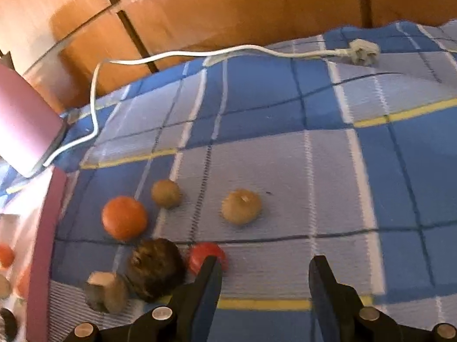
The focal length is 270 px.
1. For the longest reach from an image edge to the pink tray near <47, 235>, should the arm enter from the right or left edge?
Right.
2. Assuming the lens faces south, is the tan round fruit near <242, 207> west or east of the brownish kiwi?
West.
3. Which is nearer the left edge of the frame, the tan round fruit near <242, 207> or the dark lumpy fruit near <157, 268>?
The dark lumpy fruit.
4. If the photo is revealed on screen with an upward wipe, which of the brownish kiwi or the dark cut block near <106, 292> shows up first?
The dark cut block.
